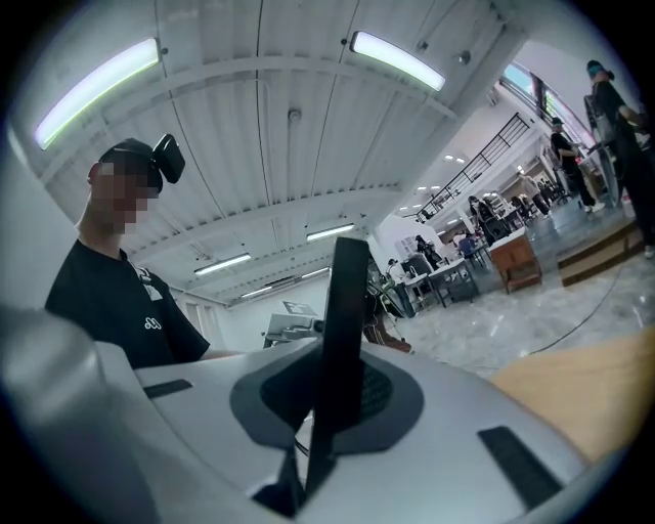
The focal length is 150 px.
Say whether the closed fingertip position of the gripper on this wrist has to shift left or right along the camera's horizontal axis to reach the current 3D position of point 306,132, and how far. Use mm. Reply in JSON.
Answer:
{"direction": "left", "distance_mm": 262}

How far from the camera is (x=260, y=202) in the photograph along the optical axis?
2.038 meters

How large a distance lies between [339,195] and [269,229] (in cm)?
140.6

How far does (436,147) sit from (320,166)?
2.082 metres

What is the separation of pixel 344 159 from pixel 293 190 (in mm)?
866

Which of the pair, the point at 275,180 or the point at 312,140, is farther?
the point at 275,180

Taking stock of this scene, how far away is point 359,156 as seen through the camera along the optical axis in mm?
1960

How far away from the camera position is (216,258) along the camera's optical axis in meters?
2.718

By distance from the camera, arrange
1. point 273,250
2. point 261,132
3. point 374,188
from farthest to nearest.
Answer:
point 273,250, point 374,188, point 261,132

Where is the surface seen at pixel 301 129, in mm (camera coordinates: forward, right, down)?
(1314, -316, -1428)

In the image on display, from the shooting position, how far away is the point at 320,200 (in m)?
2.442

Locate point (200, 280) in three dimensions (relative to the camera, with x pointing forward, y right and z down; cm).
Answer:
(308.2, -317.9, 39.9)

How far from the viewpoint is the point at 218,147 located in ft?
3.605

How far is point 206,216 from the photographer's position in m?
1.760

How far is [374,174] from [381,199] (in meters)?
0.906

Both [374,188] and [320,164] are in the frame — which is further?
[374,188]

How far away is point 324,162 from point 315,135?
42.9 centimetres

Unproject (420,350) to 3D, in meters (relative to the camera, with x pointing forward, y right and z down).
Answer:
(1.782, 1.209, 1.173)

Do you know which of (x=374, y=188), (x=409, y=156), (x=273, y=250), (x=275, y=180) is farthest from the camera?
(x=273, y=250)

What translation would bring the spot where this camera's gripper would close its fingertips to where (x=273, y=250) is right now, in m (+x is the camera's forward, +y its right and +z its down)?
(3.400, -1.347, -0.389)

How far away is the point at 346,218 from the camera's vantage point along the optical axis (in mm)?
3526

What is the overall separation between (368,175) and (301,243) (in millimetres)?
2167

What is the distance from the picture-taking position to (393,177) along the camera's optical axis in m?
2.704

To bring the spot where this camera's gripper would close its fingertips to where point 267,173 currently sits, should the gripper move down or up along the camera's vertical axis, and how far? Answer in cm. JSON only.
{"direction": "up", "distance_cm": 117.2}

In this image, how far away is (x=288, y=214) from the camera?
7.602ft

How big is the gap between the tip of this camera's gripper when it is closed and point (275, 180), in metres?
2.186
